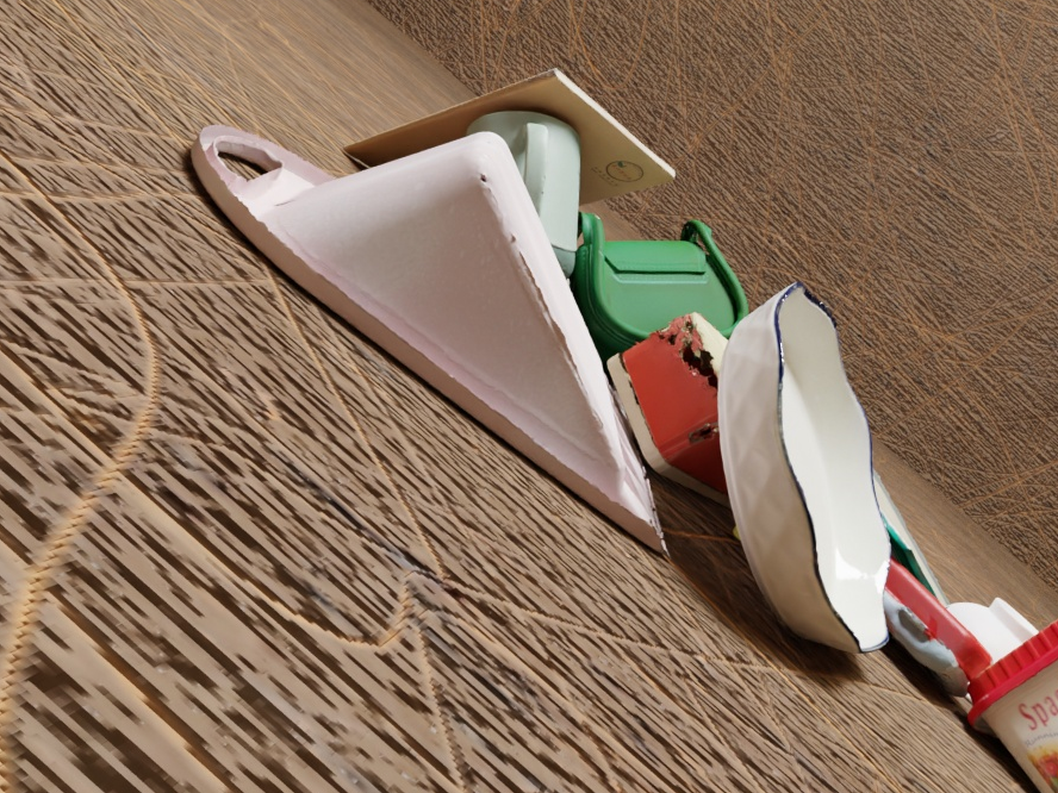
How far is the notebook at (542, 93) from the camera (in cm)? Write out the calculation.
Edge pixels: (382, 132), (669, 180)
True size ≈ 22.0 cm
Size in the image = √((669 − 382)² + (180 − 132)²) = 291 px
Focal length ≈ 1090 px
Distance = focal length × true size / size in the image = 1090 × 22.0 / 291 = 82.4 cm
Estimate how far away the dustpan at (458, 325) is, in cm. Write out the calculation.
Edge pixels: (190, 153), (654, 506)
True size ≈ 31.6 cm
Size in the image = √((654 − 190)² + (506 − 153)²) = 583 px
Distance = focal length × true size / size in the image = 1090 × 31.6 / 583 = 59.1 cm
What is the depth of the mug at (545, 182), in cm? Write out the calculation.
Edge pixels: (473, 122), (574, 270)
True size ≈ 12.3 cm
Size in the image = √((574 − 473)² + (270 − 122)²) = 179 px
Distance = focal length × true size / size in the image = 1090 × 12.3 / 179 = 74.9 cm
